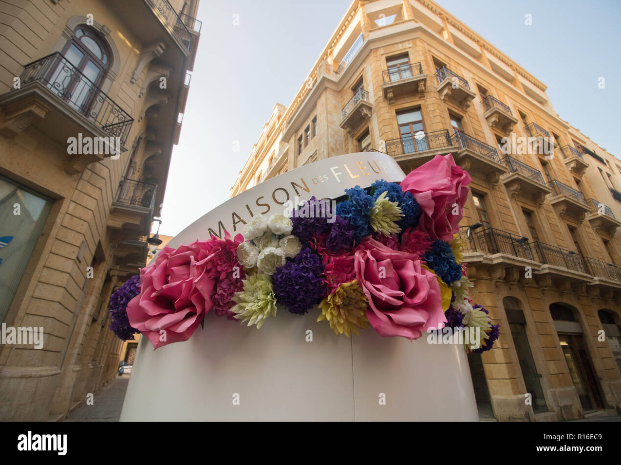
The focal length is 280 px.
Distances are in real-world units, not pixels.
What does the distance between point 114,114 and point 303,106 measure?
39.4 feet

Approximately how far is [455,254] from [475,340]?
488 mm

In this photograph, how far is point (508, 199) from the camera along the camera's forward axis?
1203 centimetres

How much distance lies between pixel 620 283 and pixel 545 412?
8875mm

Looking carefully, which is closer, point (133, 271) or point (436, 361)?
point (436, 361)

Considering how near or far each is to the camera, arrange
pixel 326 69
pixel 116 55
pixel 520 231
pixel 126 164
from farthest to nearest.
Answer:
pixel 326 69 > pixel 520 231 > pixel 126 164 > pixel 116 55

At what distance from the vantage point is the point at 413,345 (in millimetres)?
1115

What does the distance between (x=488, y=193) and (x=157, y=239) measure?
43.1 feet

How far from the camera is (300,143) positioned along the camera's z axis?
707 inches

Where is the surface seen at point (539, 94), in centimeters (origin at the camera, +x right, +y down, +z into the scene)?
(1617, -977, 1959)

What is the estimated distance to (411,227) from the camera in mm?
1270

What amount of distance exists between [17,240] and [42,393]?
2.91 meters

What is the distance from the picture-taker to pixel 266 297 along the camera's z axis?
3.35 feet

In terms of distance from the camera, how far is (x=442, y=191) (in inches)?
45.7

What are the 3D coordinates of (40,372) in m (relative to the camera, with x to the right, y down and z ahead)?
(-4.96, 2.58, 5.06)

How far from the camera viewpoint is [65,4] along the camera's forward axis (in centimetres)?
648

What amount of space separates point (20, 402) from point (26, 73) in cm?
617

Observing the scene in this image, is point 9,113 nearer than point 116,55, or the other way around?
point 9,113

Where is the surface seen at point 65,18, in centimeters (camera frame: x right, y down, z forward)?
(-574, -503, 649)

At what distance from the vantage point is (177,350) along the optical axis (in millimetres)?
1129

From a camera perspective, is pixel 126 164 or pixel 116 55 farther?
pixel 126 164

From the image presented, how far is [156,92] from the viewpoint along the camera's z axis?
33.6ft
